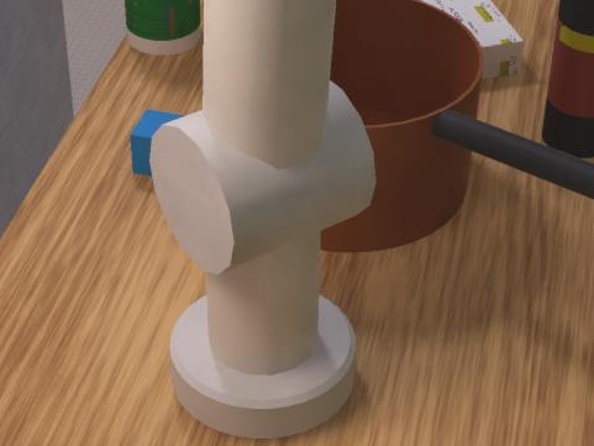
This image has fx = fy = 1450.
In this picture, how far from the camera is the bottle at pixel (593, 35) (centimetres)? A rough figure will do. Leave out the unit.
112
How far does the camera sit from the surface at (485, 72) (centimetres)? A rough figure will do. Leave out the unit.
128
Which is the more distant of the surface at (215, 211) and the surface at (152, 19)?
surface at (152, 19)
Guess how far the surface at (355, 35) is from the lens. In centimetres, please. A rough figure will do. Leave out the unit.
119
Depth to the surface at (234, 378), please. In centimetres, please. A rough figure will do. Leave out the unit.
93
